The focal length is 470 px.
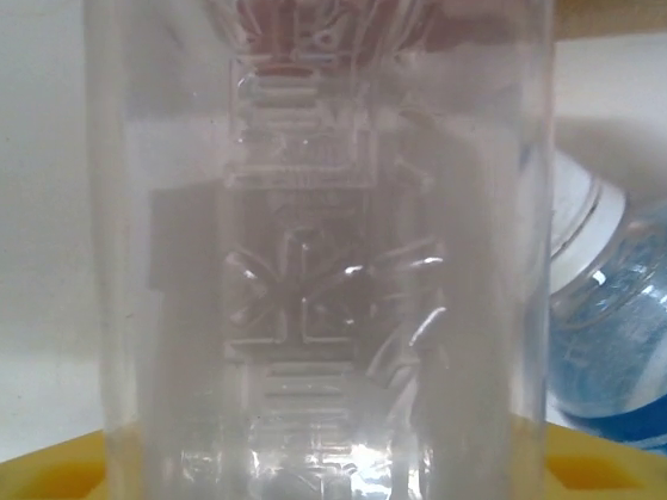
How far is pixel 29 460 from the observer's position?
6.8 centimetres

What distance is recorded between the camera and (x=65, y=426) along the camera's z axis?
0.136 meters

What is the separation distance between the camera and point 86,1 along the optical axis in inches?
5.17

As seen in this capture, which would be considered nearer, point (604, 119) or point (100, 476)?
point (100, 476)

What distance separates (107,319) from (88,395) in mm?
24

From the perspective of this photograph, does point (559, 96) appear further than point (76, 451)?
Yes

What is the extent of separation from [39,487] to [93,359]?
8.0cm

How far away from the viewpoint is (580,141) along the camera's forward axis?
134mm

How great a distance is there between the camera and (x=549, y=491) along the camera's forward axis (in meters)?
0.060

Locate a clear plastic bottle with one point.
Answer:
(322, 266)

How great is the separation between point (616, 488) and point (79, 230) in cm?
13.8

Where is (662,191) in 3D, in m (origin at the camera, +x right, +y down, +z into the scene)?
(0.094, -0.017, 0.135)

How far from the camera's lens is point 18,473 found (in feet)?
0.210

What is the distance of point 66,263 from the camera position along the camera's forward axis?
13.4 centimetres

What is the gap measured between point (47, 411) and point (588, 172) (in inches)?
6.79

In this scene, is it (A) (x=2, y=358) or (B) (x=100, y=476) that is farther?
(A) (x=2, y=358)

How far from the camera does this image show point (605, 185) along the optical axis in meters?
0.132

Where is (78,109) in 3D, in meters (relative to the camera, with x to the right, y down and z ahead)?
(-0.074, -0.041, 0.133)
